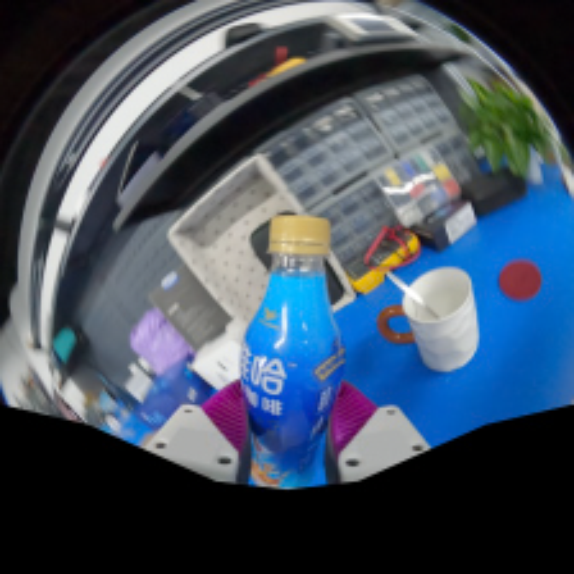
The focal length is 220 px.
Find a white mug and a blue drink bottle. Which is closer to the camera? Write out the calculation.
White mug: at (444, 344), depth ≈ 16.9 cm
Blue drink bottle: at (293, 354), depth ≈ 8.7 cm
Depths: 8.7 < 16.9
Answer: blue drink bottle
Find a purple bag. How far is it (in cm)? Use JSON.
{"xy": [155, 336], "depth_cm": 53.4}
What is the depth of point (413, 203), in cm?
40.2
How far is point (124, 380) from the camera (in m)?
1.039
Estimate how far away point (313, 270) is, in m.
0.095
